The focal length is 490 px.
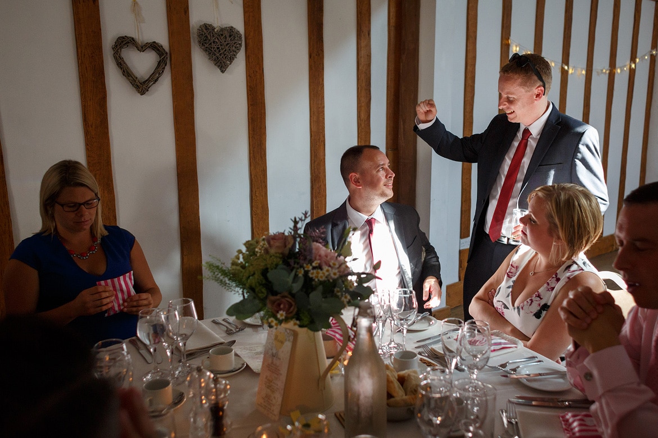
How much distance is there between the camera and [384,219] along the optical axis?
283cm

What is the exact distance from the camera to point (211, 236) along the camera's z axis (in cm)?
316

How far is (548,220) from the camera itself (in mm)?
1946

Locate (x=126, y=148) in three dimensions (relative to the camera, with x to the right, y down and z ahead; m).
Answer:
(-1.16, -0.40, 2.79)

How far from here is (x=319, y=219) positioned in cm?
277

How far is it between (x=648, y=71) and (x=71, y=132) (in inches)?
265

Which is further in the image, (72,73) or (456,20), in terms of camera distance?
(456,20)

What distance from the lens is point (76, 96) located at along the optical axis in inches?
103

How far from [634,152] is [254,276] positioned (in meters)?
6.61

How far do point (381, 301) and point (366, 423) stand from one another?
20.9 inches

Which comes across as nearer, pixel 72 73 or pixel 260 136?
pixel 72 73

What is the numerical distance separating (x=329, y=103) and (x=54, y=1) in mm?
1787

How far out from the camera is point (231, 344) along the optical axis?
1.76 metres

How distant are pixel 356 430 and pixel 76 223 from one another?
5.22ft

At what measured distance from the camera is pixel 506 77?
2828mm

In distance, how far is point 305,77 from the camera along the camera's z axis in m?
3.41

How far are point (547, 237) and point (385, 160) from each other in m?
1.07

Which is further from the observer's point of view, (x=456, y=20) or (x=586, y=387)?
(x=456, y=20)

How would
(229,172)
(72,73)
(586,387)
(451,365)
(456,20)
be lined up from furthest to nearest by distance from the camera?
1. (456,20)
2. (229,172)
3. (72,73)
4. (451,365)
5. (586,387)

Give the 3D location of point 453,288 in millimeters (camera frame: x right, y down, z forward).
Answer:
(1112, 628, 4375)

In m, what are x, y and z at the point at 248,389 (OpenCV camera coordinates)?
(-0.24, 0.51, 1.45)

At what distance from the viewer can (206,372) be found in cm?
124

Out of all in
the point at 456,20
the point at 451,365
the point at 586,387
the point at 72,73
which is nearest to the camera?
the point at 586,387
